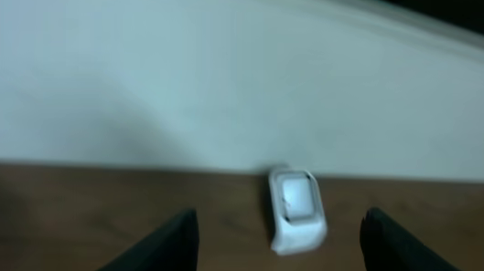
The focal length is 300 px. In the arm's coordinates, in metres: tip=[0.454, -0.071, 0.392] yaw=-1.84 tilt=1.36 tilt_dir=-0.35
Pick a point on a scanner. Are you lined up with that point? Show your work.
Scanner: at (295, 209)
Where the gripper would land if lowered vertically: below the image
Gap right in the image ~ 0.153 m
Gap up in the image ~ 0.245 m
Image right, in the arm's axes = (cos(yaw), sin(yaw)) = (cos(-1.84), sin(-1.84)) = (-0.266, -0.964)
Image up, in the arm's axes = (-sin(yaw), cos(yaw)) = (0.964, -0.266)
Move = gap right * image right + gap up * image up = 0.153 * (-0.266, -0.964) + 0.245 * (0.964, -0.266) = (0.195, -0.213) m
New position = tip + move = (0.454, -0.071) + (0.195, -0.213) = (0.649, -0.284) m
Length of the move = sqrt(0.195**2 + (-0.213)**2) = 0.289 m
Lined up (within 0.02 m)? 0.289 >= 0.02, so no
